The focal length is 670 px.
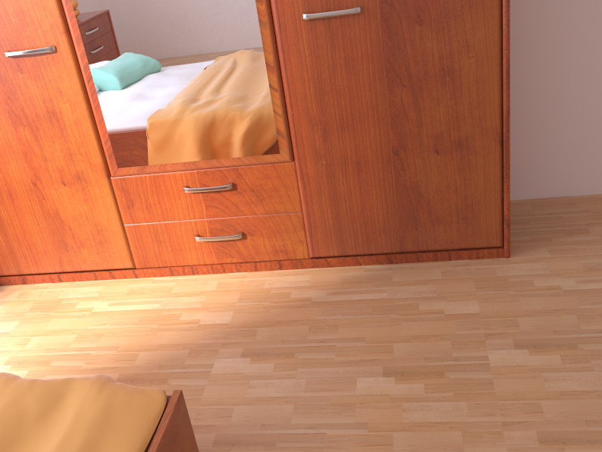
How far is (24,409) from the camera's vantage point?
4.76 ft

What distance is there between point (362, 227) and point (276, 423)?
0.85 metres

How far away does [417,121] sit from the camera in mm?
2194

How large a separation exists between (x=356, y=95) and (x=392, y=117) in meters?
0.14

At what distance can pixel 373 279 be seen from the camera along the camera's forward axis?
237 centimetres

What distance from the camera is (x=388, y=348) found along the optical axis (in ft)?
6.60

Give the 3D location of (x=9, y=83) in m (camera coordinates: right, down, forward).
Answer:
(-1.01, -0.49, 2.31)

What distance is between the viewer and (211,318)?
90.1 inches

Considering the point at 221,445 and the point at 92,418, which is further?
the point at 221,445

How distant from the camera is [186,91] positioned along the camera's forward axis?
2236 millimetres

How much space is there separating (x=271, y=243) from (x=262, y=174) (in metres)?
0.28

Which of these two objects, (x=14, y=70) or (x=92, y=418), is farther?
(x=14, y=70)

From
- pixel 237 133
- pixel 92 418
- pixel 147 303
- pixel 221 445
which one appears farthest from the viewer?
pixel 147 303

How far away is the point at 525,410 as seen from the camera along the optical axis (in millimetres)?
1714

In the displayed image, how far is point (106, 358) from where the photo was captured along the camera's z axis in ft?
7.10

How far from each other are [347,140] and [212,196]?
21.0 inches

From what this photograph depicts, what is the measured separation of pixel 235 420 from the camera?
5.98ft

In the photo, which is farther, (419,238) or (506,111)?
(419,238)

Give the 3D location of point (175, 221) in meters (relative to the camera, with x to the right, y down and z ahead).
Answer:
(-0.47, -0.02, 2.49)

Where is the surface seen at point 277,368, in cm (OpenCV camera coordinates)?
(-7, 42, 200)

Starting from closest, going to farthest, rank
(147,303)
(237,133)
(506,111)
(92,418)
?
(92,418) → (506,111) → (237,133) → (147,303)

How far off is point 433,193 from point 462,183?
0.10 metres

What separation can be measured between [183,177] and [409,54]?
35.0 inches
